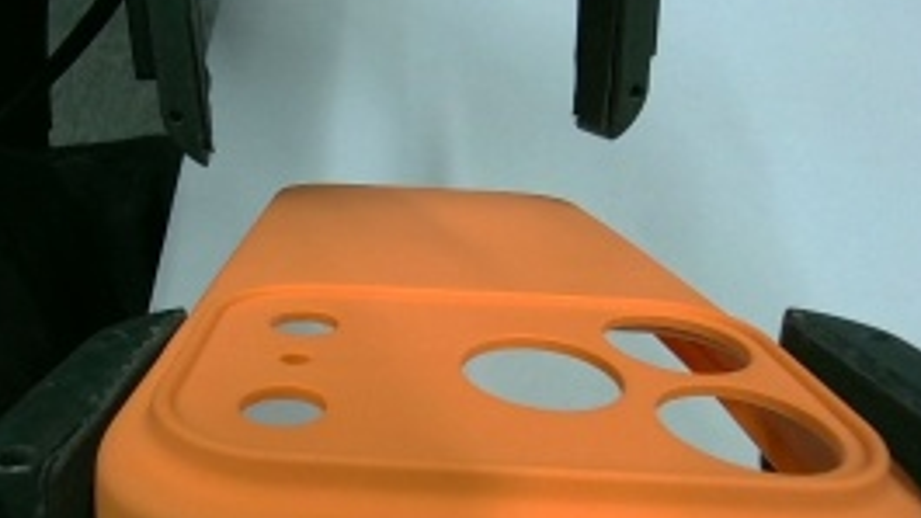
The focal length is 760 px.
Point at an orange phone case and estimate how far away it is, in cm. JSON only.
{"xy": [415, 516], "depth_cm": 5.6}
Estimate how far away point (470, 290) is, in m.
0.09
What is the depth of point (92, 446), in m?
0.07
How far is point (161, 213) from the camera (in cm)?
38.8
